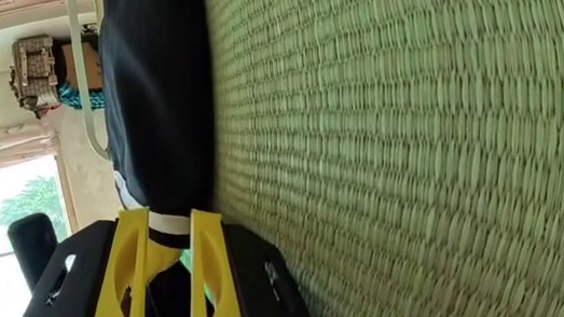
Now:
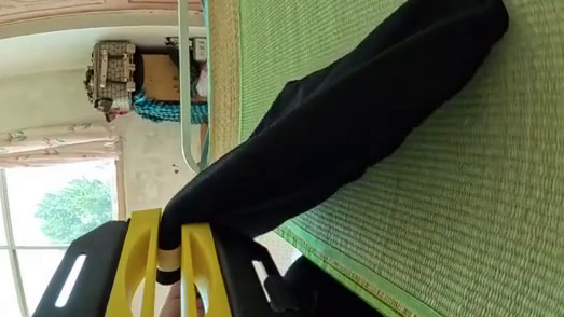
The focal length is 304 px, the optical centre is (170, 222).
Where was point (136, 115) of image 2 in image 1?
[67, 108]
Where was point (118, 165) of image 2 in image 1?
[58, 160]
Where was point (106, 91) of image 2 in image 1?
[29, 88]
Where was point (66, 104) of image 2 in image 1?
[0, 106]
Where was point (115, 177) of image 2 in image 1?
[58, 173]
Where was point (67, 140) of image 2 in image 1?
[4, 144]
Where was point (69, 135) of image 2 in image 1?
[5, 138]
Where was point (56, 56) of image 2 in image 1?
out of view
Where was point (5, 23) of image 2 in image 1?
out of view
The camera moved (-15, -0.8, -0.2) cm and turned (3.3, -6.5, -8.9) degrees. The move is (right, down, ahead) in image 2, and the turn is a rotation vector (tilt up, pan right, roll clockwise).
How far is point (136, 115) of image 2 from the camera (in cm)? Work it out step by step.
Same point in image 1: (67, 108)
Lens distortion: too large to triangulate
Depth ≈ 270.7 cm
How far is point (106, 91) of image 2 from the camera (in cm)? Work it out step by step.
Same point in image 1: (29, 88)
Lens distortion: too large to triangulate
Depth ≈ 195.7 cm
